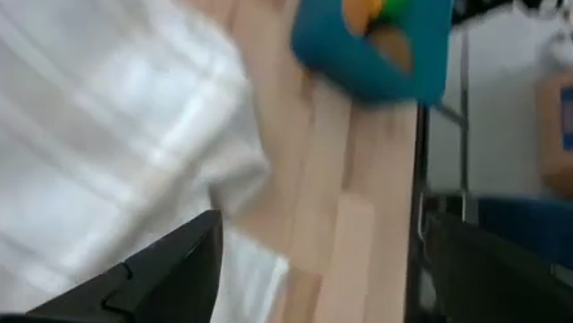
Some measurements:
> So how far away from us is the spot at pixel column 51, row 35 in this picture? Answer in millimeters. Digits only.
206
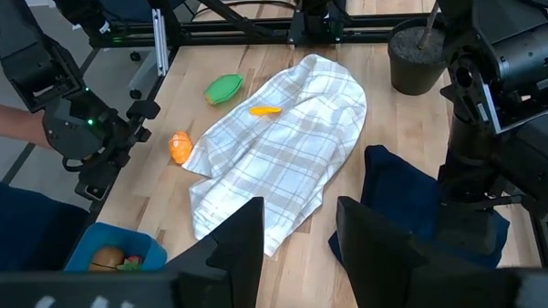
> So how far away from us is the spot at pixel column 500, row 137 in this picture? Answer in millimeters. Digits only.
271
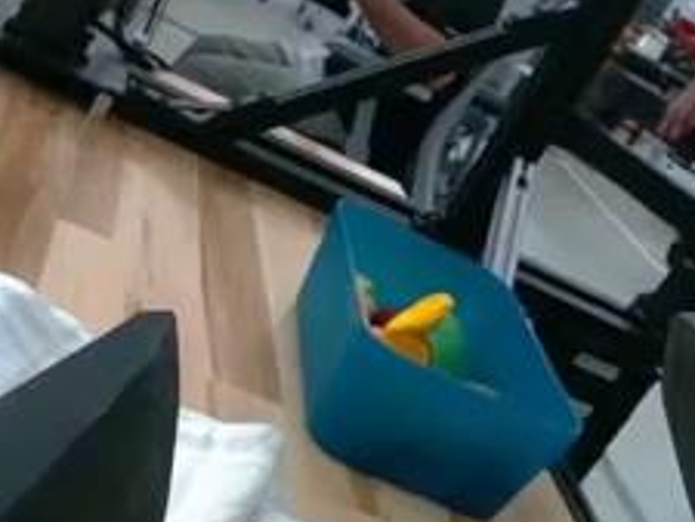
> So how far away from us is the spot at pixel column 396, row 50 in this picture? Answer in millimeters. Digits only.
2082
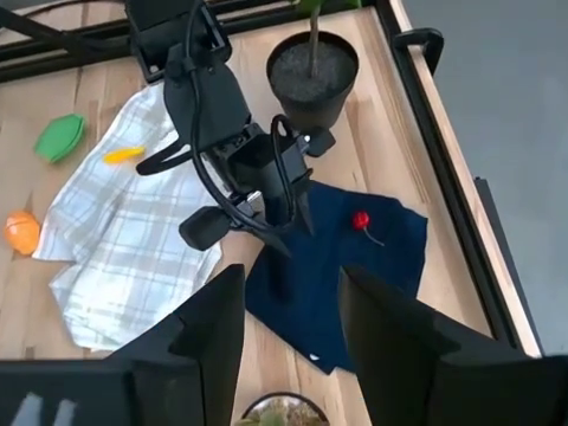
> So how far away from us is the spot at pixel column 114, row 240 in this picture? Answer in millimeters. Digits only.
516
